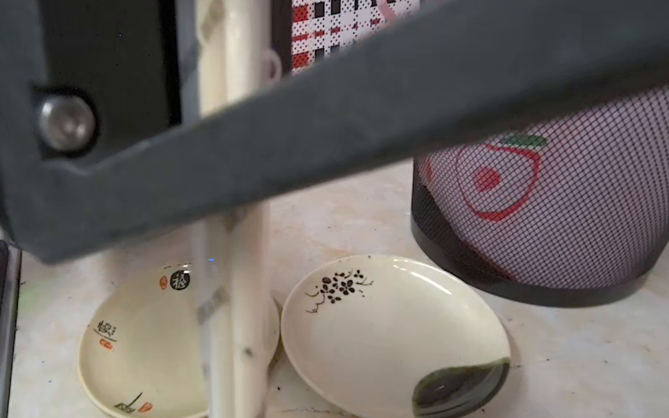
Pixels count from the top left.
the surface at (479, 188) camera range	35.7 centimeters.
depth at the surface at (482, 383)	29.9 centimeters.
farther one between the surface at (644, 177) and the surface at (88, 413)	The surface at (644, 177).
